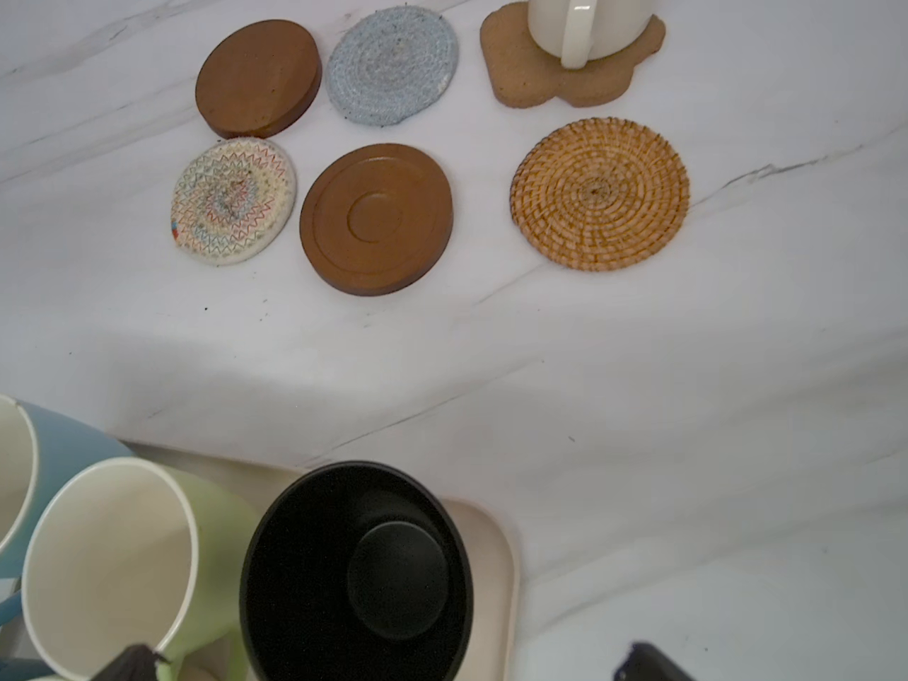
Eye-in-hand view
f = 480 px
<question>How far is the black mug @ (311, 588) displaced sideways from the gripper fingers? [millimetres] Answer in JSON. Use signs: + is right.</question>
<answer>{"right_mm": -38}</answer>
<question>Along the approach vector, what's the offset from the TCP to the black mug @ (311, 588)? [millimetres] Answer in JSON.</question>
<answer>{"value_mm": 106}</answer>
